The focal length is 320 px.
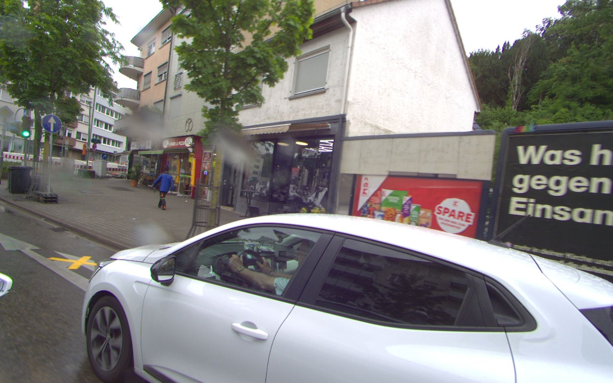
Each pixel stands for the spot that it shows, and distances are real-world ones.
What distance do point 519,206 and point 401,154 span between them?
117 inches

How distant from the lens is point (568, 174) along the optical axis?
220 inches

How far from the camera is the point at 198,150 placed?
62.0 feet

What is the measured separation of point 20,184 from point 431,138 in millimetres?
15112

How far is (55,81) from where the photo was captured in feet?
40.1

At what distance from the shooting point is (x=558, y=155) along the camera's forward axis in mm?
5730

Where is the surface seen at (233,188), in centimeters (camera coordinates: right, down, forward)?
(-369, -56, 1554)

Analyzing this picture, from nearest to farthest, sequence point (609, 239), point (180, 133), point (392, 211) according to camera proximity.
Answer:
1. point (609, 239)
2. point (392, 211)
3. point (180, 133)

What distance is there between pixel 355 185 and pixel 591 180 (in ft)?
17.2

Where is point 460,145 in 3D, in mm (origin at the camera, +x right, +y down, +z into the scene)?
(3431, -1178, 7093)

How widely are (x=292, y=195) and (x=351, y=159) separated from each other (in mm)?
2715

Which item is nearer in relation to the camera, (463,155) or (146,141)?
(463,155)

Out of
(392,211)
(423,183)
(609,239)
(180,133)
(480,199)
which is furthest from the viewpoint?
(180,133)

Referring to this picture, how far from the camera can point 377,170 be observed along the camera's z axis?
8827 millimetres

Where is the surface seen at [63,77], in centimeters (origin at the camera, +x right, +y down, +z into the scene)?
(-858, -414, 1105)

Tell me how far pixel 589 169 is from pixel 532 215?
1117 mm

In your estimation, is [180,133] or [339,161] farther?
[180,133]

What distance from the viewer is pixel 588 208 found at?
534 centimetres

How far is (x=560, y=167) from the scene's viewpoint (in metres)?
5.66

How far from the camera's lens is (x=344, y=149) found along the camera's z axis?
10005 mm

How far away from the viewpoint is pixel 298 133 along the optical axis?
11670 mm

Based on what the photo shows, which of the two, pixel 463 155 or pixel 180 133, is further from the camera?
pixel 180 133

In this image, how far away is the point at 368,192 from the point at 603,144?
4998 mm
